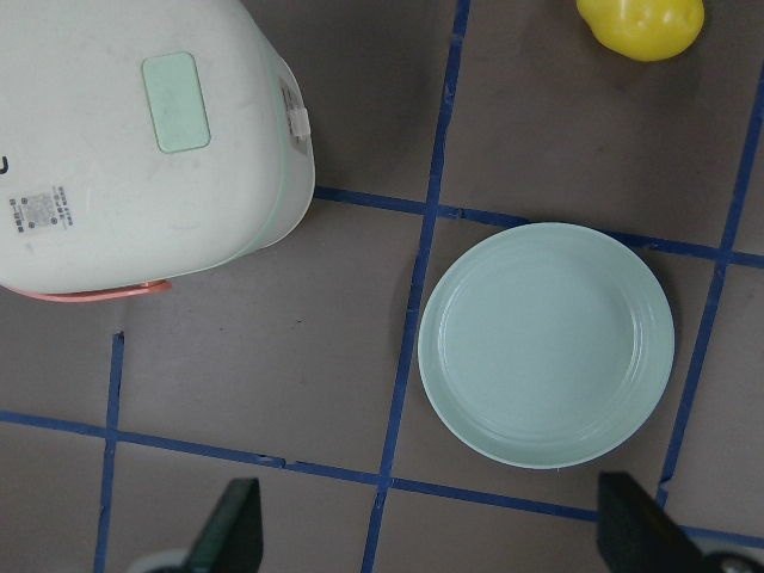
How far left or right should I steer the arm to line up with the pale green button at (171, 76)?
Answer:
0.113 m to the left
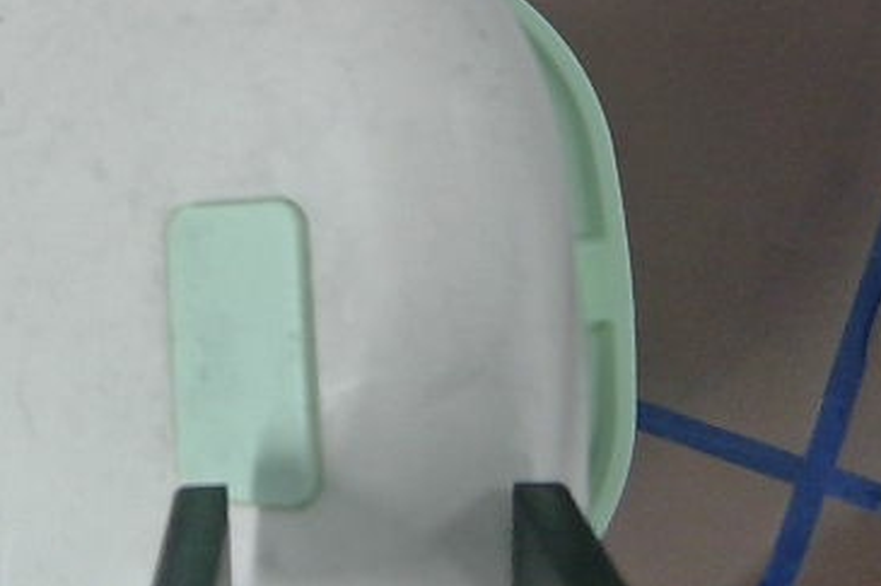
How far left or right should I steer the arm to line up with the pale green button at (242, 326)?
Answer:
0.019 m to the left
